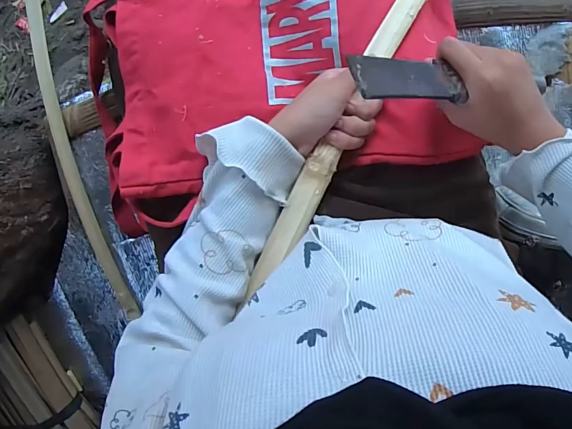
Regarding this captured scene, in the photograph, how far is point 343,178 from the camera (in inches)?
15.56

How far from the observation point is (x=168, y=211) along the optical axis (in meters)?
0.428

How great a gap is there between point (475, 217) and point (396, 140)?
0.115 m

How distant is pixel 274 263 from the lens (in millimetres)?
375

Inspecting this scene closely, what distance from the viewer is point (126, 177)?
1.260 ft

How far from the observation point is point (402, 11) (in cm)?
37.1

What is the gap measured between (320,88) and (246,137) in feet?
0.252

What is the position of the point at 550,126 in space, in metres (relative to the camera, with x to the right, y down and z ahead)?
(0.224, -0.081, 0.306)

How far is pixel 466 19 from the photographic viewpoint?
0.462 m

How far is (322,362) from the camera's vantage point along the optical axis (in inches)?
8.72

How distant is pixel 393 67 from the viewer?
27.6 cm

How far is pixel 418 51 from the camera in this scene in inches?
14.67

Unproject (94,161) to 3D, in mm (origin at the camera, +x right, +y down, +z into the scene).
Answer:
(-267, -73, 532)

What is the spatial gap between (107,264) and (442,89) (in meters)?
0.491

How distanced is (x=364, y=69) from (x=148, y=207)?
268mm

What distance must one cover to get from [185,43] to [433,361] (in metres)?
0.353

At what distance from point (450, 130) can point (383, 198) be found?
0.093 m

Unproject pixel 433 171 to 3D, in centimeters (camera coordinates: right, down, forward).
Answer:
(14.0, -4.3, 38.5)
